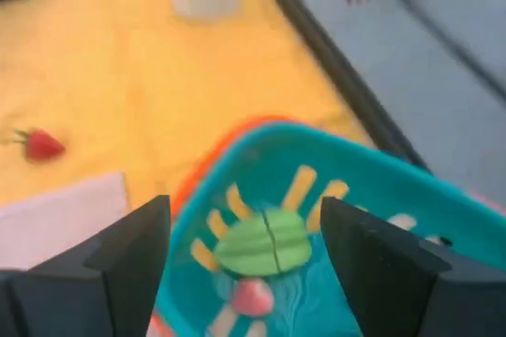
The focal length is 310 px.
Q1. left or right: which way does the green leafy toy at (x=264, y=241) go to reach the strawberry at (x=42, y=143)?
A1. Left.

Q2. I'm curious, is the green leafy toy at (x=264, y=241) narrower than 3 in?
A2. Yep.

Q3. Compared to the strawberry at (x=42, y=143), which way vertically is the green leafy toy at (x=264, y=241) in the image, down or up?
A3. Down.

